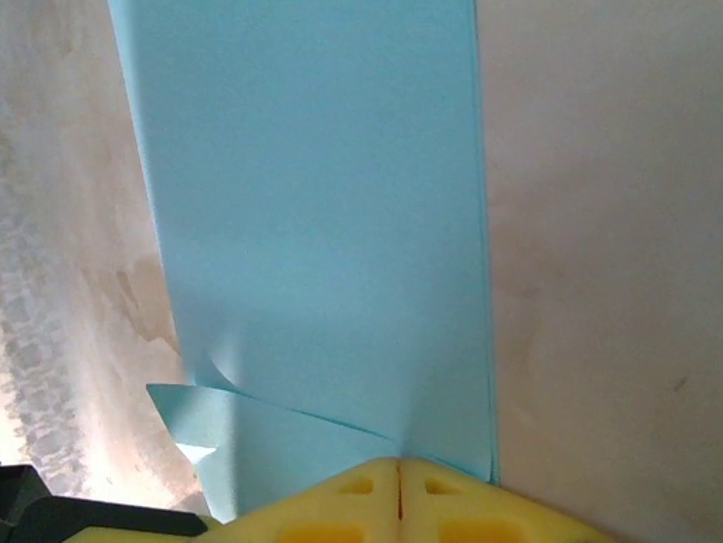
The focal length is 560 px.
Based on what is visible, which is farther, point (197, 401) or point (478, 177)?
point (197, 401)

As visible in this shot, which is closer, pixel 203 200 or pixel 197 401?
pixel 203 200

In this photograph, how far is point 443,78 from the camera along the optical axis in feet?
0.227

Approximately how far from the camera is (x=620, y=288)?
0.192 ft

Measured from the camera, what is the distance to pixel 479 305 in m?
0.073

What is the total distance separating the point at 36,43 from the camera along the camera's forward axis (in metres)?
0.185

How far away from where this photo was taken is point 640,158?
5.4 centimetres

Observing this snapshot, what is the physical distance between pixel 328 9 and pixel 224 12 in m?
0.029

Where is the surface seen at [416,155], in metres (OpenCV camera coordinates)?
(0.007, -0.016, 0.075)

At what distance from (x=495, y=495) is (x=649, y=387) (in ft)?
0.090

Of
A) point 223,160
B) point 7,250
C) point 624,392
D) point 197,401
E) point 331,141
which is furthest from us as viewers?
point 7,250

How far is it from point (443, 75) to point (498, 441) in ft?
0.162

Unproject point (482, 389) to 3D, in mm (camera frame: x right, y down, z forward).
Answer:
(17, 16, 76)

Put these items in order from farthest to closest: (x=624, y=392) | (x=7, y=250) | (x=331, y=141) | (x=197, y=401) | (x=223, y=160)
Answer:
(x=7, y=250), (x=197, y=401), (x=223, y=160), (x=331, y=141), (x=624, y=392)

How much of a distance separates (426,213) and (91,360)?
0.634ft

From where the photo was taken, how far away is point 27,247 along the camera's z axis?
262mm

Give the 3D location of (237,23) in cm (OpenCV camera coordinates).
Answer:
(-2.2, -4.3, 9.9)

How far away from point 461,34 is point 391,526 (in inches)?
2.37

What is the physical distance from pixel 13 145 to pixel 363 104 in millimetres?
215

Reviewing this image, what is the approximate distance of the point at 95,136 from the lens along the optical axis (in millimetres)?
164

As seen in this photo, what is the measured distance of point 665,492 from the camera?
0.060 m

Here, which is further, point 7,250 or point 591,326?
point 7,250

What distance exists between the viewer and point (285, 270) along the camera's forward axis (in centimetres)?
10.5
